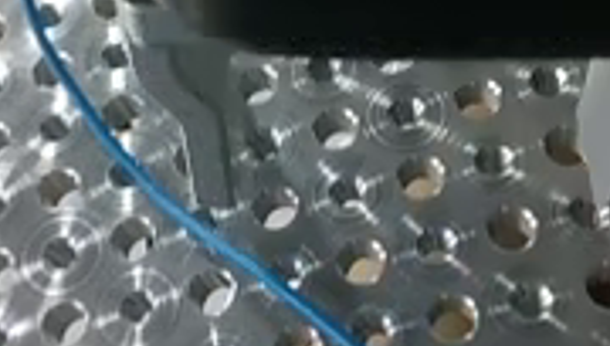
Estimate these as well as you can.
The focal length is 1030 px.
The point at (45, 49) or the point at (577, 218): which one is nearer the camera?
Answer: point at (577, 218)
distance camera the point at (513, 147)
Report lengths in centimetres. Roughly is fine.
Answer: 19
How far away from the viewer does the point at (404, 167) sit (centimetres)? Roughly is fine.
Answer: 20
